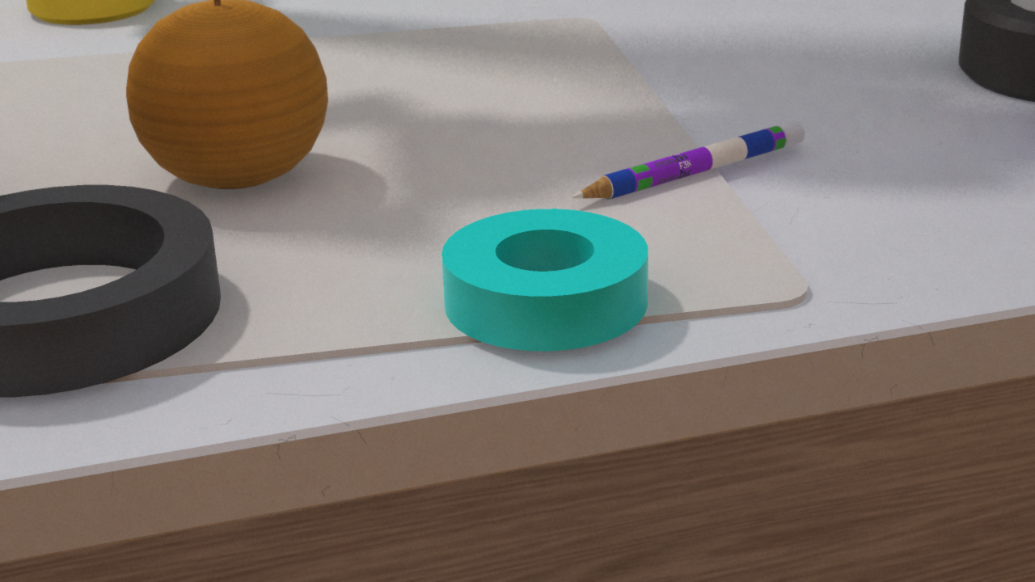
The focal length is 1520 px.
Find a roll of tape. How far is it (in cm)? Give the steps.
Pixel: (545, 297)
Edges: (443, 279), (647, 279)
Apparent span = 647 − 443 = 204 px
Real span ≈ 6.4 cm
Depth = focal length × real span ÷ apparent span = 1520 × 6.4 ÷ 204 = 47.7 cm
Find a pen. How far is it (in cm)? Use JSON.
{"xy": [694, 162], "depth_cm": 58.6}
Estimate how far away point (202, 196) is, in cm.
58.6
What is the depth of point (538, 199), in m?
0.575
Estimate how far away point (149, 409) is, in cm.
44.9
